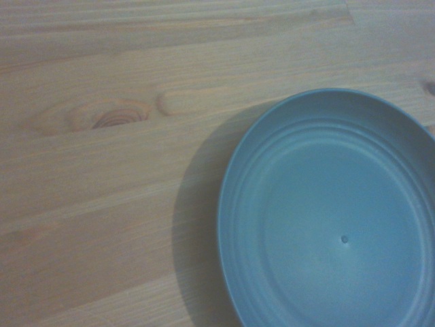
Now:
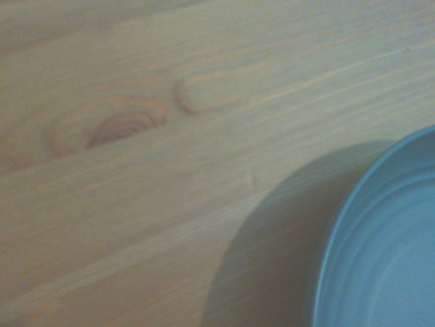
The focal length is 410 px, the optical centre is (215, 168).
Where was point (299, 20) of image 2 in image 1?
[248, 62]
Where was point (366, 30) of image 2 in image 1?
[295, 75]
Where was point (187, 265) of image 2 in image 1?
[150, 212]
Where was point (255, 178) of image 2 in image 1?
[204, 163]
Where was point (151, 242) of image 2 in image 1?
[128, 194]
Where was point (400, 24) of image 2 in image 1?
[322, 73]
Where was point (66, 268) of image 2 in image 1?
[70, 201]
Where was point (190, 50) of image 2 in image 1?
[170, 74]
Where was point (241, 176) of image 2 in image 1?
[195, 160]
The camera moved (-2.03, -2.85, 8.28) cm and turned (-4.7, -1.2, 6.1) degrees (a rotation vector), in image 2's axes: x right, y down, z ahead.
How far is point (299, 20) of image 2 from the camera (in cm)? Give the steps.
In image 1: (248, 62)
Lens distortion: small
Without the rotation = (248, 62) rotated by (4.7, 1.2, -6.1) degrees = (244, 22)
Parallax in x = 244 - 299 = -55 px
Pixels from centre = 244 - 215 = 29 px
Depth = (focal length * move right - pixels from centre * move ahead) / parallax = (410 * (-2.03) - 29 * 8.28) / (-55) = (-832.3 - 240.12) / (-55) = -1072.42 / (-55) = 19.5 cm
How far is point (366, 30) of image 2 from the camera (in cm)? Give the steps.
In image 1: (295, 75)
Lens distortion: small
Without the rotation = (295, 75) rotated by (4.7, 1.2, -6.1) degrees = (293, 30)
Parallax in x = 293 - 366 = -73 px
Pixels from centre = 293 - 215 = 78 px
Depth = (focal length * move right - pixels from centre * move ahead) / parallax = (410 * (-2.03) - 78 * 8.28) / (-73) = (-832.3 - 645.84) / (-73) = -1478.14 / (-73) = 20.2 cm
